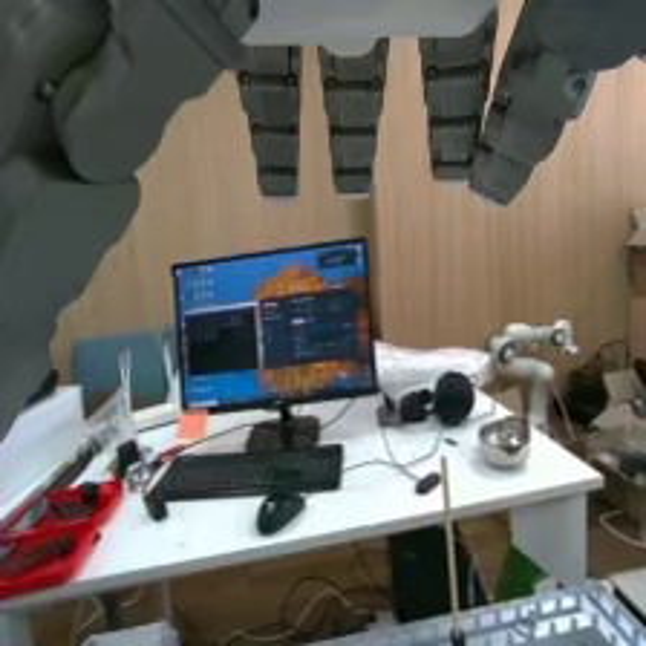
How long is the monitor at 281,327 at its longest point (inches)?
21.0 in
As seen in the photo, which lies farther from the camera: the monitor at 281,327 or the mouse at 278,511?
the monitor
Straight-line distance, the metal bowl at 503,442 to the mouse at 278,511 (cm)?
49.2 cm
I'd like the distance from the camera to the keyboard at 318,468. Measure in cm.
91.6 cm
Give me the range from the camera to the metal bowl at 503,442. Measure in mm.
854 mm
